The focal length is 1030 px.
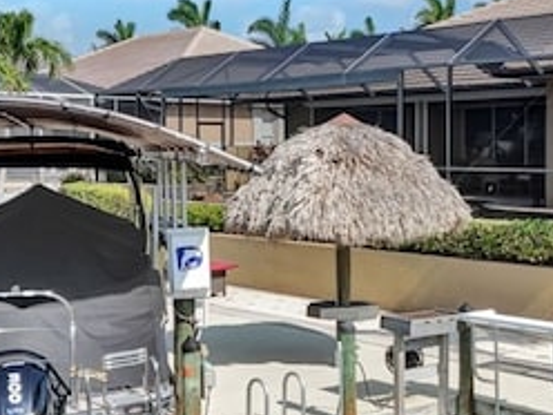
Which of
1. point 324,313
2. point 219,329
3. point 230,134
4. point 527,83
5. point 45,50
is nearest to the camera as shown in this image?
point 324,313

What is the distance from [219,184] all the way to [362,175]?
11.6m

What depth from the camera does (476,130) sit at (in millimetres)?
23482

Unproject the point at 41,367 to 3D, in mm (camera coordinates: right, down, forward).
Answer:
(-1816, 1229, 8025)

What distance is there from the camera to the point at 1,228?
32.0 feet

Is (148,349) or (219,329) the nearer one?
(148,349)

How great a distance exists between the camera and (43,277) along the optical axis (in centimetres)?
934

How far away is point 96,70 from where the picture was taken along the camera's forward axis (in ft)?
140

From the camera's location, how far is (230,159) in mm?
10272

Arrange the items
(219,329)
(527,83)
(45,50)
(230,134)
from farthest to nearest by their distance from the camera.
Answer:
(45,50) > (230,134) > (527,83) > (219,329)

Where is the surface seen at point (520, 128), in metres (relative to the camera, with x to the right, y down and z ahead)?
(5.26, -1.71, 22.05)

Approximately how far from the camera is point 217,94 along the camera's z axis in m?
23.4

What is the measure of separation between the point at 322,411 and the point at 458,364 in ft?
6.21

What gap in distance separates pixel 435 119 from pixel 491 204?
180 inches

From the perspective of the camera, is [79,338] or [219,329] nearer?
[79,338]

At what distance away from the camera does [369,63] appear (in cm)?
1968

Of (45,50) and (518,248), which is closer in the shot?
(518,248)

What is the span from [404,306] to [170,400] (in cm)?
870

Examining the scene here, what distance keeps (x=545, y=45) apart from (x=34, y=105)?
1032 cm

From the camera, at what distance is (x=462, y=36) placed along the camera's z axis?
61.2 ft

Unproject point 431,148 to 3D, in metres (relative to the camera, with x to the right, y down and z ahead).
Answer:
(3.74, -1.43, 24.73)

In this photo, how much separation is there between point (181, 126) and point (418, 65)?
38.1 ft

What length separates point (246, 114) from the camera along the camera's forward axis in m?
29.9
